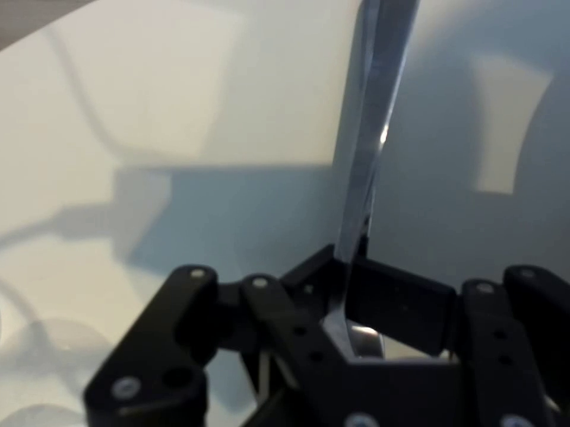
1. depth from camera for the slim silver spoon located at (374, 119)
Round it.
Approx. 17 cm
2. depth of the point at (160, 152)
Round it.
Approx. 19 cm
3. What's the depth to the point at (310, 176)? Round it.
Approx. 18 cm
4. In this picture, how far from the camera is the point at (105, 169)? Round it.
Approx. 19 cm
